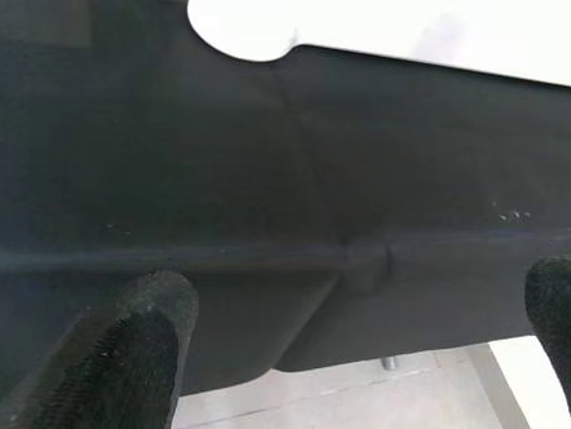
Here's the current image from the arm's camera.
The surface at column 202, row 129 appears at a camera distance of 26.6 centimetres.
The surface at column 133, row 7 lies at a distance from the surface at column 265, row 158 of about 11.8 centimetres.
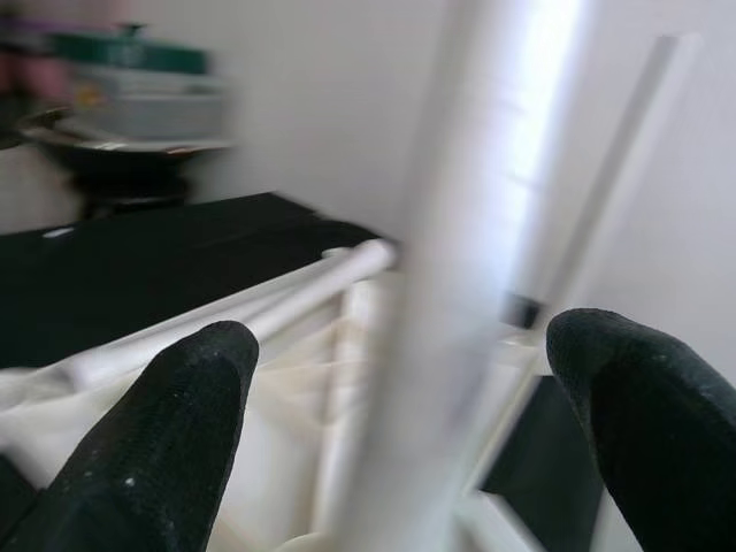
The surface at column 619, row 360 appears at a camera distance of 7.8 centimetres.
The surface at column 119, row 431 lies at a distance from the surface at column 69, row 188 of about 98.8 centimetres.
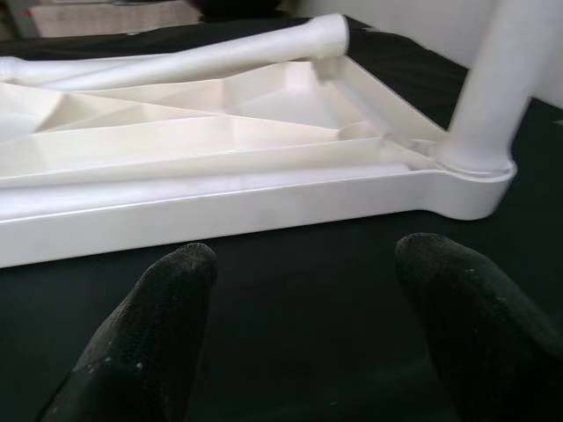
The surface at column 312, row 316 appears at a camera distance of 19.3 centimetres.
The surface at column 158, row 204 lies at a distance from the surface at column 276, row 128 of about 10.1 centimetres.
